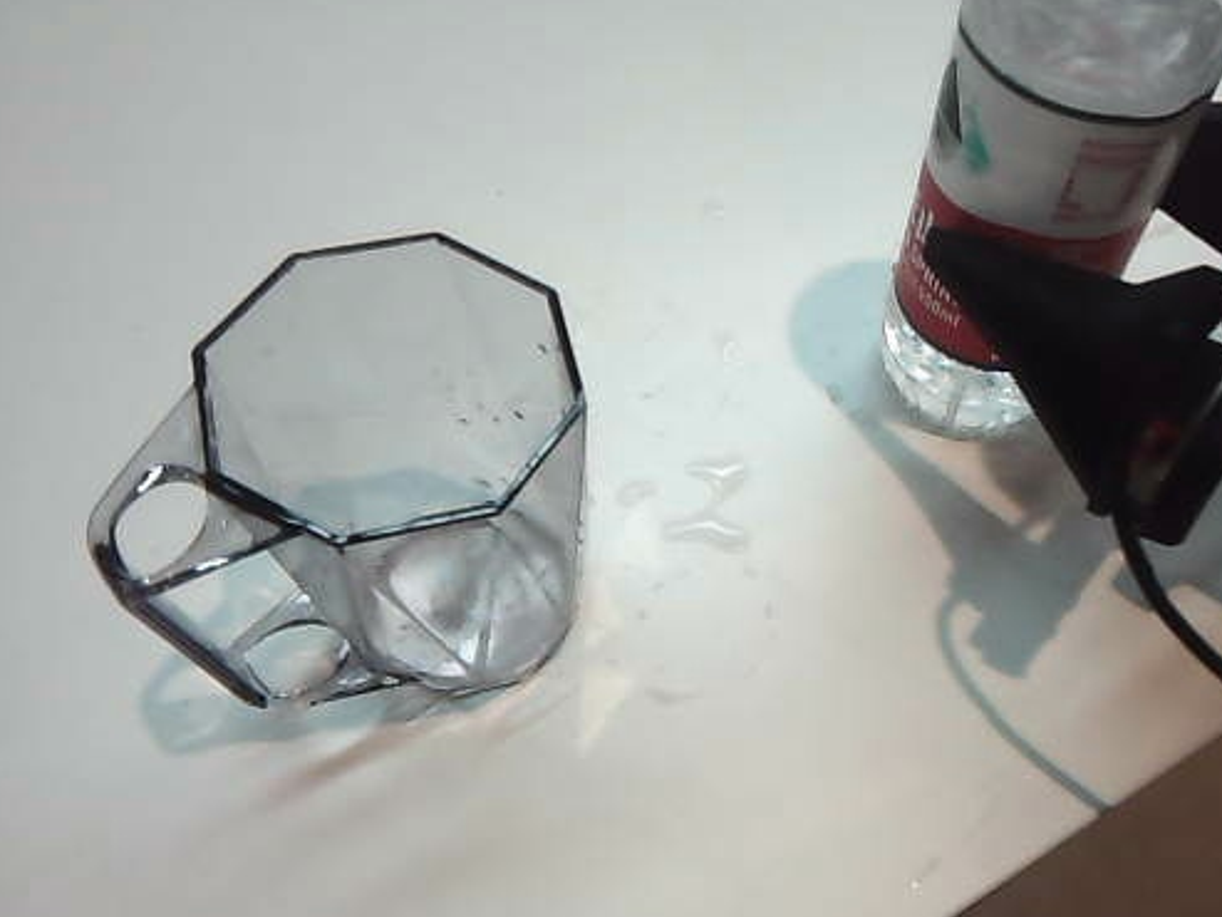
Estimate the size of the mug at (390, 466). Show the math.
Real size ≈ 9.6 cm
Edge pixels: (108, 488), (582, 452)
Size in the image = √((582 − 108)² + (488 − 452)²) = 475 px
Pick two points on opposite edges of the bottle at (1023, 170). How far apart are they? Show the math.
Real size ≈ 6.1 cm
Edge pixels: (933, 124), (1142, 232)
Size in the image = √((1142 − 933)² + (232 − 124)²) = 235 px
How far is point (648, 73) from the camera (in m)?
0.438
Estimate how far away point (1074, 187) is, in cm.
27.0
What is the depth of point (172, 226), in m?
0.385
